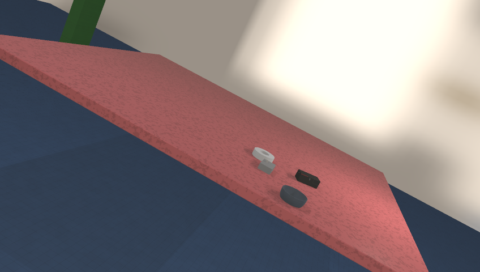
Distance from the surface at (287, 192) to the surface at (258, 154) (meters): 0.211 m
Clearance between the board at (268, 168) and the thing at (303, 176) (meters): 0.083 m
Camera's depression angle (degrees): 14 deg
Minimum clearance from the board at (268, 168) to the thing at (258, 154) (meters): 0.026 m
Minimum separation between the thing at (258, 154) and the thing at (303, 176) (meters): 0.082 m
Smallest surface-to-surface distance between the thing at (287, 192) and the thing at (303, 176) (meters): 0.159 m
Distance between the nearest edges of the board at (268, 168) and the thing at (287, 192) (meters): 0.101 m
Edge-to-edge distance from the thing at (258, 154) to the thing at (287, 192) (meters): 0.195 m
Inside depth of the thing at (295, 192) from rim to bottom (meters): 0.021 m
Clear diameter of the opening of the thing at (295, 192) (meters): 0.068 m
